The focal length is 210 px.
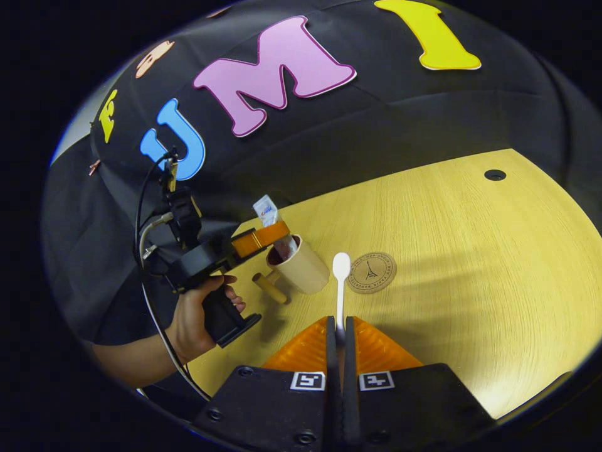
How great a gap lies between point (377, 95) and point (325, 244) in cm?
42.0

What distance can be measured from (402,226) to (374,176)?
10.45 inches

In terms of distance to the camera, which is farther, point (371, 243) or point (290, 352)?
point (371, 243)

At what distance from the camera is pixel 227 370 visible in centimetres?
31.3

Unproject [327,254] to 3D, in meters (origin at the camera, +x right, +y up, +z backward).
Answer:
(0.054, -0.069, -0.422)

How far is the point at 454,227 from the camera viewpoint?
10.76 inches

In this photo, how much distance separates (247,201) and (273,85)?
484 millimetres

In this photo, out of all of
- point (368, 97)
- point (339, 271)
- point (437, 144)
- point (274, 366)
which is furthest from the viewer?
point (437, 144)

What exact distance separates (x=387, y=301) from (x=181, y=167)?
0.785 m

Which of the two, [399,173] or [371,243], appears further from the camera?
[399,173]

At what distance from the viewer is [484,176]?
303mm

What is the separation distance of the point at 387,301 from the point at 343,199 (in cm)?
37.4

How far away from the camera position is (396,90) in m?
0.324

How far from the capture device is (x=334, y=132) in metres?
0.465

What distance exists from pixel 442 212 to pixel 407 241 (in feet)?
0.332

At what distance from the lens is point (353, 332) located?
0.107 m

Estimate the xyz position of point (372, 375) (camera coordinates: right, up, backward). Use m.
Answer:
(0.026, -0.070, -0.058)

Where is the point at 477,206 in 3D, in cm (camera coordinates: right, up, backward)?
(32.1, 4.5, -26.6)

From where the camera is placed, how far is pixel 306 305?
0.338m

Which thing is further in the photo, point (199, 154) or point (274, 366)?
point (199, 154)

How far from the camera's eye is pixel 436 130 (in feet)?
1.226

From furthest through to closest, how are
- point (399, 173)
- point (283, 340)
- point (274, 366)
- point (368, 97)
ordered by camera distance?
point (399, 173)
point (368, 97)
point (283, 340)
point (274, 366)

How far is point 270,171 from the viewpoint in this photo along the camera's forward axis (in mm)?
615
